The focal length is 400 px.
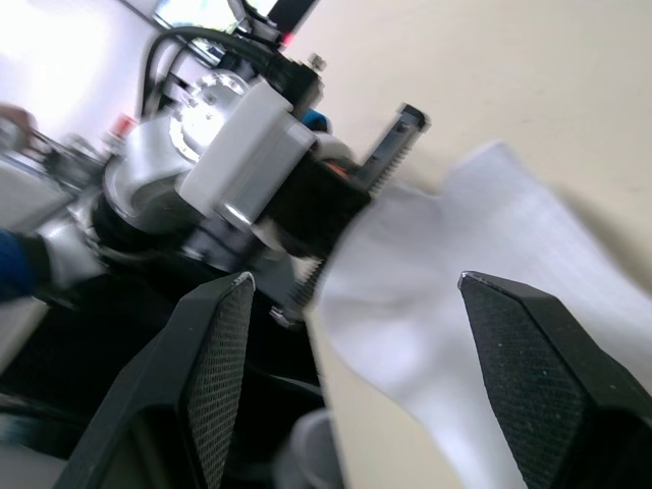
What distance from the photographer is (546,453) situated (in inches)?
2.59

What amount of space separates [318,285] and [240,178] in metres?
0.069

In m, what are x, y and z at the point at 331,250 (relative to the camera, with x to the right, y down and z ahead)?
(0.002, 0.003, 0.173)

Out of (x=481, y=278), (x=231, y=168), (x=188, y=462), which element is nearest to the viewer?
(x=188, y=462)

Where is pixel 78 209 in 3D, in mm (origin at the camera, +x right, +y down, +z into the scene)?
(-172, -24, 274)

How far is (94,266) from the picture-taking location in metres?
0.299

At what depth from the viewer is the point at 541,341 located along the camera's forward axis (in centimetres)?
6.7

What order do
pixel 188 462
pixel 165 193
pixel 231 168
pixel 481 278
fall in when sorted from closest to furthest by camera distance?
pixel 188 462
pixel 481 278
pixel 231 168
pixel 165 193

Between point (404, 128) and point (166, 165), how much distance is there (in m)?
0.120

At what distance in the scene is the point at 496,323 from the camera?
84 millimetres

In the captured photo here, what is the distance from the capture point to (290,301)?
0.610ft

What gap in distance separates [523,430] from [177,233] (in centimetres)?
23.1

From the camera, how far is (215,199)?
0.436ft

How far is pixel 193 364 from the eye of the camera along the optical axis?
0.063 meters

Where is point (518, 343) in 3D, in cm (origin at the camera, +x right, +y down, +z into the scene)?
(3.6, 1.9, 7.5)

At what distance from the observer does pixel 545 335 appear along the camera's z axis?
0.067 meters

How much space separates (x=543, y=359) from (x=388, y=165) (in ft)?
0.364

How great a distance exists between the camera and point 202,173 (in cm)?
13.2

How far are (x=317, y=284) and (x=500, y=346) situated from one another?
0.108 metres

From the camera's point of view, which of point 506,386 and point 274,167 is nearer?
point 506,386

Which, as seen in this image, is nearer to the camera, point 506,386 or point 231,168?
point 506,386

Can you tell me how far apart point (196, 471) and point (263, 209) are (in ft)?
0.302

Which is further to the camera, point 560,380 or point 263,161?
point 263,161
